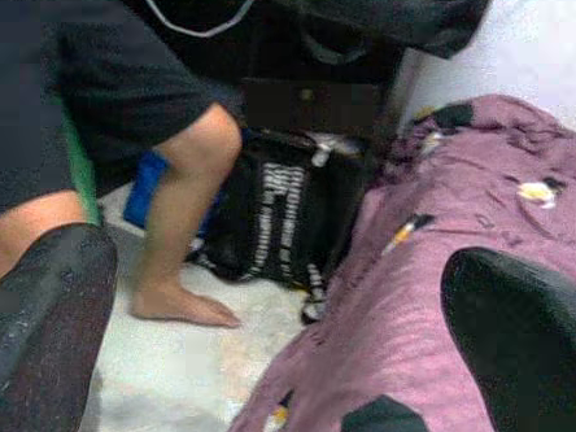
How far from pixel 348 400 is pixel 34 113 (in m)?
0.495

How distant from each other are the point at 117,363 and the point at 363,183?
659 mm

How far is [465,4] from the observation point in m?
0.956

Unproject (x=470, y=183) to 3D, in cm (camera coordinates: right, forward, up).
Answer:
(35.3, 104.1, 6.3)

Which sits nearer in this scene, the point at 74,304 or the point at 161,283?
the point at 74,304

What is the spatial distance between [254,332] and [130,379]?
30.0 cm

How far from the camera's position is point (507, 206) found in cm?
98.7

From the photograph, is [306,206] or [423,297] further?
[306,206]

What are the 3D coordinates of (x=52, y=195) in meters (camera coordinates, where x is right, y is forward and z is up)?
(-0.271, 0.578, 0.024)

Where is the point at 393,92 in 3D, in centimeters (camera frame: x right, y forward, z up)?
(21.1, 107.7, 25.0)

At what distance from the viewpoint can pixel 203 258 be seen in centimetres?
132.6

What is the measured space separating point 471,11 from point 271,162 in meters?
0.502

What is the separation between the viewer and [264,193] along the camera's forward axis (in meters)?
1.218

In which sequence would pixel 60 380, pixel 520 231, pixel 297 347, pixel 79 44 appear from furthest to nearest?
1. pixel 297 347
2. pixel 520 231
3. pixel 79 44
4. pixel 60 380

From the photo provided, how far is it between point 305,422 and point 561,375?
654mm

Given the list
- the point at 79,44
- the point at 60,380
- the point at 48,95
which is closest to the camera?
the point at 60,380

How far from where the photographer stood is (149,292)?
3.564ft

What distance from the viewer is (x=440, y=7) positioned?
937mm

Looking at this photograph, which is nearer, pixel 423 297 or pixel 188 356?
pixel 423 297

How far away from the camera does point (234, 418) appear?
971 mm

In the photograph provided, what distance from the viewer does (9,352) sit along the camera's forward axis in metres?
0.058

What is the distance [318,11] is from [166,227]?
1.622ft

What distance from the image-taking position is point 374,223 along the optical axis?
47.38 inches
